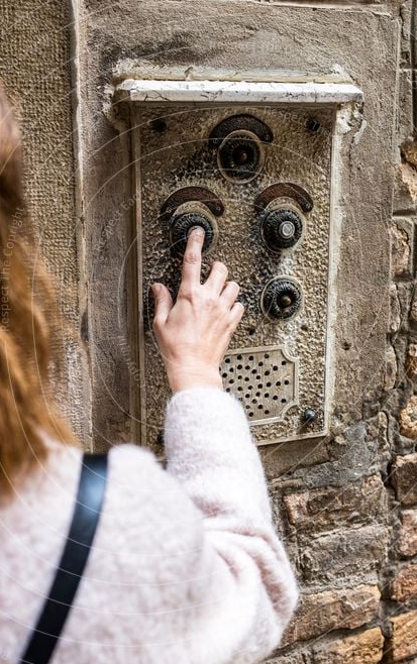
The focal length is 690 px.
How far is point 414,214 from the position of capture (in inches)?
33.8

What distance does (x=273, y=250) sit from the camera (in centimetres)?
75

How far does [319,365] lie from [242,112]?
1.00ft

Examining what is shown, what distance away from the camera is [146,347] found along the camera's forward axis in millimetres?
722

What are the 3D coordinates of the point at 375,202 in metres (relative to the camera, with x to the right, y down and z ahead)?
(0.20, -0.15, 0.82)

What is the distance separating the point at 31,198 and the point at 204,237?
178 mm

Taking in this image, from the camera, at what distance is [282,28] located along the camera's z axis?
73 cm

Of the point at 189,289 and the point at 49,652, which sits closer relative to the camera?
the point at 49,652

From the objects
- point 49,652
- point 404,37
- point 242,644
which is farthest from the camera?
point 404,37

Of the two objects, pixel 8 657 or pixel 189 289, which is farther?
pixel 189 289

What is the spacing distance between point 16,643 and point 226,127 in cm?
50

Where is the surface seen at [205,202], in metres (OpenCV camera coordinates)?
(0.00, -0.13, 0.71)

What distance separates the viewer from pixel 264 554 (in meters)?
0.55

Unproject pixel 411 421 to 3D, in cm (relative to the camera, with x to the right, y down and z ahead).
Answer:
(27, 12, 93)

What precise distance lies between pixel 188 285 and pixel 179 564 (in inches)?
12.1

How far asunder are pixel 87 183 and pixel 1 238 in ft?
0.60

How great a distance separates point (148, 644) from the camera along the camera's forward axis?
504 millimetres

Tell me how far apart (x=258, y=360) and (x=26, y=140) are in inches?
13.3

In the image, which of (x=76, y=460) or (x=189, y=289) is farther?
(x=189, y=289)

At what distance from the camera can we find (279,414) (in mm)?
811

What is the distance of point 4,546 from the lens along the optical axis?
470 mm

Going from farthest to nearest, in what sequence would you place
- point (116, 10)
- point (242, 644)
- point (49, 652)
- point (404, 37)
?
point (404, 37) > point (116, 10) > point (242, 644) > point (49, 652)

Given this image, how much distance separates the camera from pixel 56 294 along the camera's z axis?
0.69m
